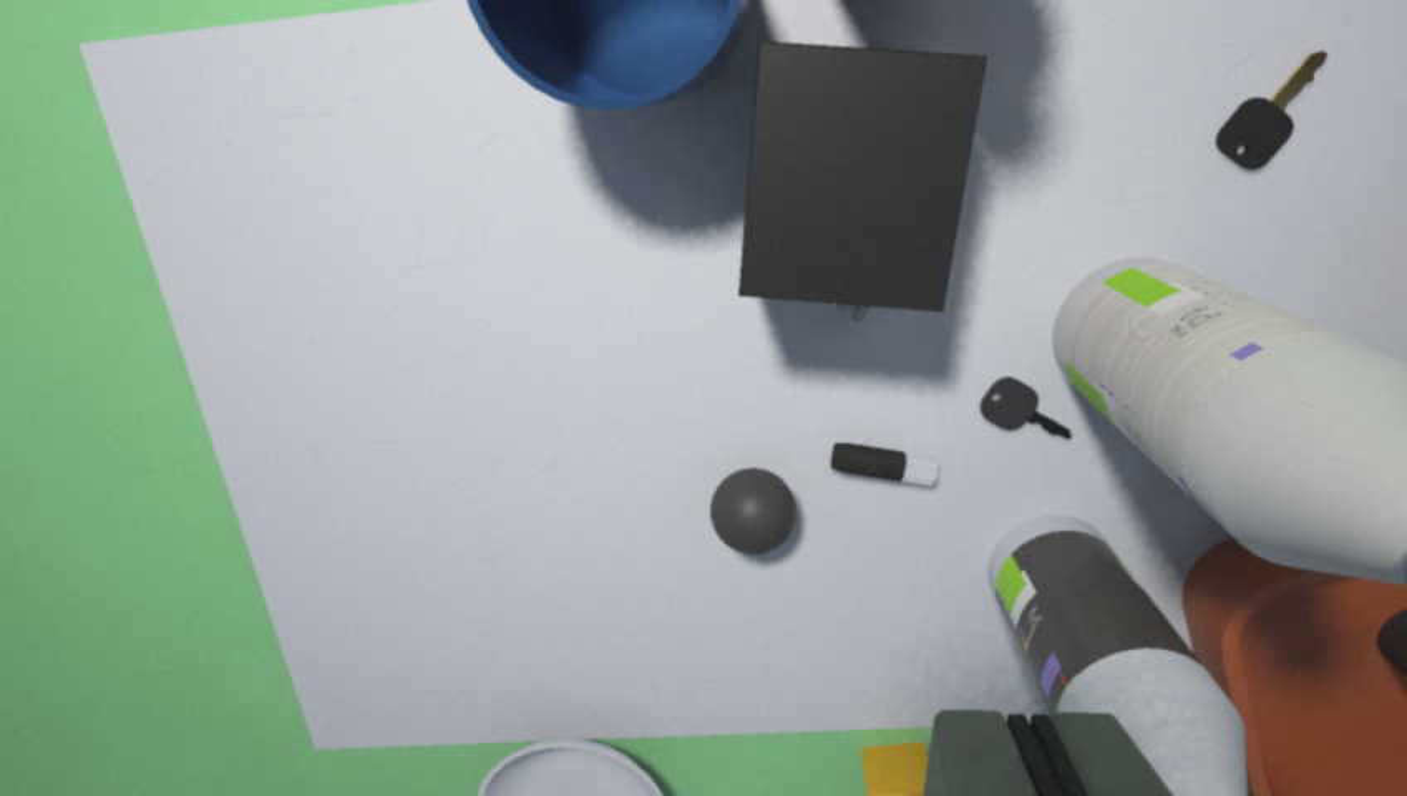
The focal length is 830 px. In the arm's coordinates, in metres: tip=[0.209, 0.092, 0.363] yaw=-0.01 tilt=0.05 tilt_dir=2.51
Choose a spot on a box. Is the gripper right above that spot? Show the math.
Box: pixel (856, 173)
Going straight down, the gripper lands at: (830, 283)
Error right in the picture ≈ -0.004 m
Error up in the picture ≈ 0.055 m
Picture right, in the arm's axes = (cos(yaw), sin(yaw)) = (cos(-0.01), sin(-0.01)) = (1.000, -0.010)
Picture up, in the arm's axes = (-sin(yaw), cos(yaw)) = (0.010, 1.000)
Move = error right · picture right + error up · picture up = -0.004 · (1.000, -0.010) + 0.055 · (0.010, 1.000) = (-0.003, 0.055) m
New position = tip + move = (0.209, 0.092) + (-0.003, 0.055) = (0.206, 0.147) m
Length of the move = √((-0.003)² + 0.055²) = 0.055 m
Lined up (within 0.02 m)? 0.055 ≥ 0.02, so no
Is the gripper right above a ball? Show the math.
Ball: pixel (754, 511)
Going straight down, the gripper lands at: (830, 283)
Error right in the picture ≈ -0.030 m
Error up in the picture ≈ -0.093 m
Picture right, in the arm's axes = (cos(yaw), sin(yaw)) = (cos(-0.01), sin(-0.01)) = (1.000, -0.010)
Picture up, in the arm's axes = (-sin(yaw), cos(yaw)) = (0.010, 1.000)
Move = error right · picture right + error up · picture up = -0.030 · (1.000, -0.010) + (-0.093) · (0.010, 1.000) = (-0.031, -0.093) m
New position = tip + move = (0.209, 0.092) + (-0.031, -0.093) = (0.178, -0.001) m
Length of the move = √((-0.031)² + (-0.093)²) = 0.098 m
Lined up (within 0.02 m)? 0.098 ≥ 0.02, so no
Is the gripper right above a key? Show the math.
Key: pixel (1017, 408)
Going straight down, the gripper lands at: (830, 283)
Error right in the picture ≈ 0.088 m
Error up in the picture ≈ -0.055 m
Picture right, in the arm's axes = (cos(yaw), sin(yaw)) = (cos(-0.01), sin(-0.01)) = (1.000, -0.010)
Picture up, in the arm's axes = (-sin(yaw), cos(yaw)) = (0.010, 1.000)
Move = error right · picture right + error up · picture up = 0.088 · (1.000, -0.010) + (-0.055) · (0.010, 1.000) = (0.087, -0.056) m
New position = tip + move = (0.209, 0.092) + (0.087, -0.056) = (0.296, 0.036) m
Length of the move = √(0.087² + (-0.056)²) = 0.103 m
Lined up (within 0.02 m)? 0.103 ≥ 0.02, so no
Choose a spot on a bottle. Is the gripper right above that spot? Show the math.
Bottle: pixel (1248, 413)
Going straight down, the gripper lands at: (830, 283)
Error right in the picture ≈ 0.102 m
Error up in the picture ≈ -0.002 m
Picture right, in the arm's axes = (cos(yaw), sin(yaw)) = (cos(-0.01), sin(-0.01)) = (1.000, -0.010)
Picture up, in the arm's axes = (-sin(yaw), cos(yaw)) = (0.010, 1.000)
Move = error right · picture right + error up · picture up = 0.102 · (1.000, -0.010) + (-0.002) · (0.010, 1.000) = (0.102, -0.003) m
New position = tip + move = (0.209, 0.092) + (0.102, -0.003) = (0.311, 0.089) m
Length of the move = √(0.102² + (-0.003)²) = 0.102 m
Lined up (within 0.02 m)? 0.102 ≥ 0.02, so no
